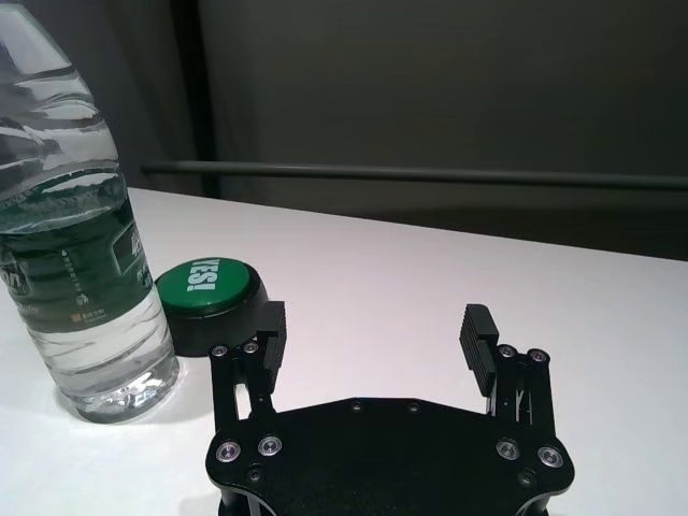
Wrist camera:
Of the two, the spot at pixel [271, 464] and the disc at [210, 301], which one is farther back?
The disc at [210, 301]

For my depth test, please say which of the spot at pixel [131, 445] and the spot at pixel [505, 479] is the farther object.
The spot at pixel [131, 445]

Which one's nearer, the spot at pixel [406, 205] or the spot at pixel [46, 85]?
The spot at pixel [46, 85]

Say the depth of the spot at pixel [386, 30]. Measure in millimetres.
Around 782mm

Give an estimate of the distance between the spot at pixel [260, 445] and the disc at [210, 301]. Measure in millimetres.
Around 168mm

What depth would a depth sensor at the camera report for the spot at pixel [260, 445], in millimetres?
Around 101mm

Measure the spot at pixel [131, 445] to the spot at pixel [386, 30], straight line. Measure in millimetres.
Around 794mm

